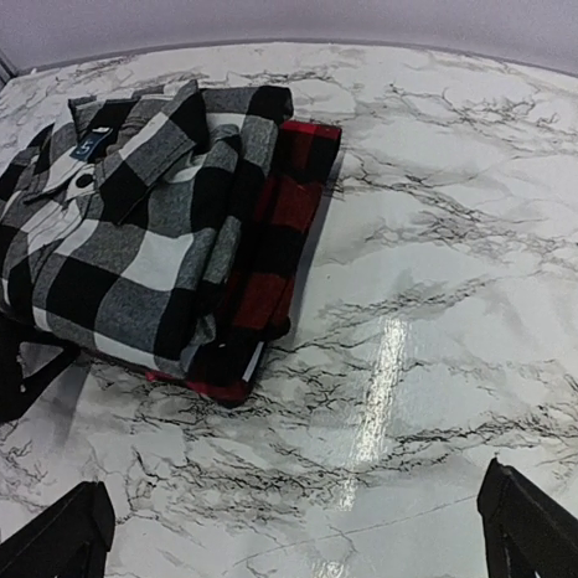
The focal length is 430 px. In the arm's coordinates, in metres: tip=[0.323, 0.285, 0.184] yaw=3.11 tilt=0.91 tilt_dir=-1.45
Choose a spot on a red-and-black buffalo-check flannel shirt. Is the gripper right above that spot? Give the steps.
Red-and-black buffalo-check flannel shirt: at (257, 303)
Where the gripper would land: (338, 492)
Gap right in the picture ≈ -0.043 m
Gap up in the picture ≈ 0.115 m
Picture right, in the arm's axes = (cos(yaw), sin(yaw)) = (cos(3.11), sin(3.11)) = (-1.000, 0.032)
Picture up, in the arm's axes = (-sin(yaw), cos(yaw)) = (-0.032, -1.000)
Move = gap right · picture right + gap up · picture up = -0.043 · (-1.000, 0.032) + 0.115 · (-0.032, -1.000) = (0.039, -0.116) m
Goal = tip + move = (0.323, 0.285) + (0.039, -0.116) = (0.362, 0.169) m
Distance to move = √(0.039² + (-0.116)²) = 0.122 m
Lined up (within 0.02 m)? 0.122 ≥ 0.02, so no
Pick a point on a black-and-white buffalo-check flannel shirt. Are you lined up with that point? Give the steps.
Black-and-white buffalo-check flannel shirt: at (113, 248)
Where the gripper would land: (338, 492)
Gap right in the picture ≈ -0.110 m
Gap up in the picture ≈ 0.127 m
Picture right, in the arm's axes = (cos(yaw), sin(yaw)) = (cos(3.11), sin(3.11)) = (-1.000, 0.032)
Picture up, in the arm's axes = (-sin(yaw), cos(yaw)) = (-0.032, -1.000)
Move = gap right · picture right + gap up · picture up = -0.110 · (-1.000, 0.032) + 0.127 · (-0.032, -1.000) = (0.106, -0.131) m
Goal = tip + move = (0.323, 0.285) + (0.106, -0.131) = (0.429, 0.154) m
Distance to move = √(0.106² + (-0.131)²) = 0.169 m
Lined up (within 0.02 m)? 0.169 ≥ 0.02, so no
